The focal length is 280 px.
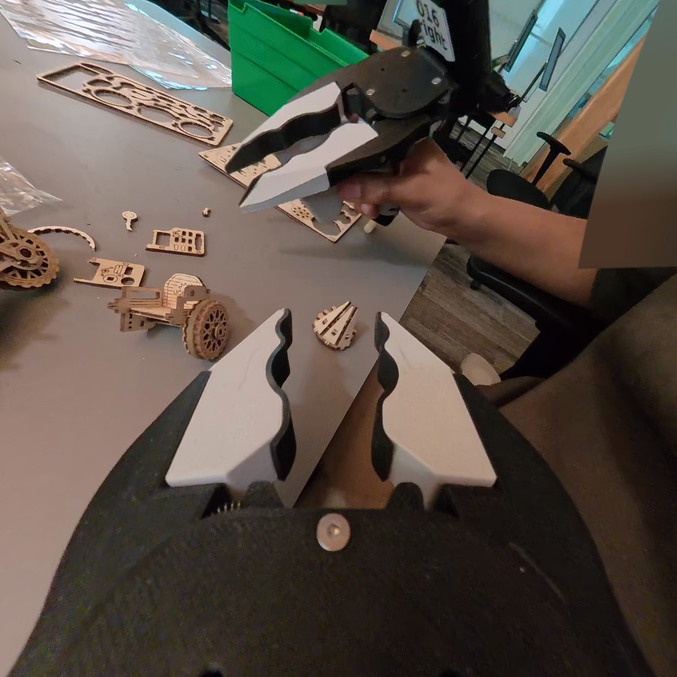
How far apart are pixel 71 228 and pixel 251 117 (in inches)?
13.23

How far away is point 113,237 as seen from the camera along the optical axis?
20.0 cm

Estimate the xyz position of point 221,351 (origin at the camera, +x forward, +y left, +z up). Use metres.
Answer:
(0.175, 0.072, -0.008)

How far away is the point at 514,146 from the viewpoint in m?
4.752

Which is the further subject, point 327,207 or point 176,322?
point 327,207

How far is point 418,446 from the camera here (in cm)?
6.9

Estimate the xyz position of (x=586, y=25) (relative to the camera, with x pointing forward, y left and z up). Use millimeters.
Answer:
(4220, -3686, 4650)

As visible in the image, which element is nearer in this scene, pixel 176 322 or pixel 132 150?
pixel 176 322

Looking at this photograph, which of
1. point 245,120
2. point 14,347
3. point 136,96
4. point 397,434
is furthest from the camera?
point 245,120

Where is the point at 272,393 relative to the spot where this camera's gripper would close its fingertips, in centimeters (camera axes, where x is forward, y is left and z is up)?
(-6.9, 1.9, -3.1)

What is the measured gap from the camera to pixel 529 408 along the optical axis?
216 millimetres

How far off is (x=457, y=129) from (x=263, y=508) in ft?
13.701

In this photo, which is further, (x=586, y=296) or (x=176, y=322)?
(x=586, y=296)

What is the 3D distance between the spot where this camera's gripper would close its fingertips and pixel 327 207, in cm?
11.5

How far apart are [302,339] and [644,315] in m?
0.235

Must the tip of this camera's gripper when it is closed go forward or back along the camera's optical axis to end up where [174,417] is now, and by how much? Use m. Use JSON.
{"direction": "back", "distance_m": 0.076}

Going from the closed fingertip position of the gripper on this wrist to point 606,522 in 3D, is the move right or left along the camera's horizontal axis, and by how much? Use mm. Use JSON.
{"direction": "right", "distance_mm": 132}

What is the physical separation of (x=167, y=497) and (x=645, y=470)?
211mm

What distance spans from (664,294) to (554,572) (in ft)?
0.808

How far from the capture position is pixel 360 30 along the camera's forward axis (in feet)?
7.973

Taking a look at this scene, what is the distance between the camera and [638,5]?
377.9cm

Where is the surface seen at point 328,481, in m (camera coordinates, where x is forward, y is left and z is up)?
(0.159, 0.006, -0.080)

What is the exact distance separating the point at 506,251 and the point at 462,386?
264 mm

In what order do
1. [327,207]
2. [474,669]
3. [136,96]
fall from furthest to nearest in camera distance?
[136,96] → [327,207] → [474,669]

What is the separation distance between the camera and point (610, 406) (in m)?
0.176

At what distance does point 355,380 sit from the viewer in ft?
0.666

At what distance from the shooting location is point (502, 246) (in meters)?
0.287
